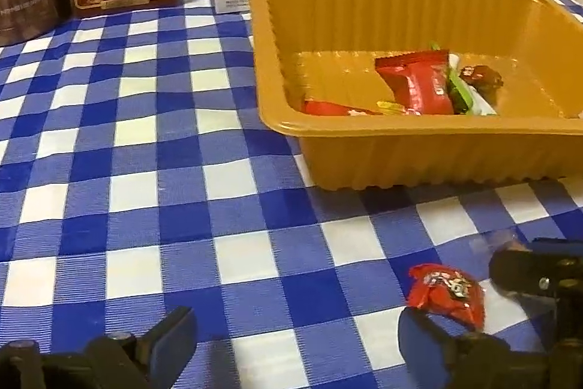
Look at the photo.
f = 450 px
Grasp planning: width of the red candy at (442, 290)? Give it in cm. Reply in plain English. A gripper closing on the red candy at (442, 290) needs an opening of about 2.2cm.
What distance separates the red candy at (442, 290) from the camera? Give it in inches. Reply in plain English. In this image, the depth of the red candy at (442, 290) is roughly 7.6in.
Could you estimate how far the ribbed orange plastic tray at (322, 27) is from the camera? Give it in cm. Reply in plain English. The ribbed orange plastic tray at (322, 27) sits 34.4cm from the camera.
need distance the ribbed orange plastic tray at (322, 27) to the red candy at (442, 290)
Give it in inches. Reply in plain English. Going straight from the ribbed orange plastic tray at (322, 27) to the red candy at (442, 290) covers 9.5in.
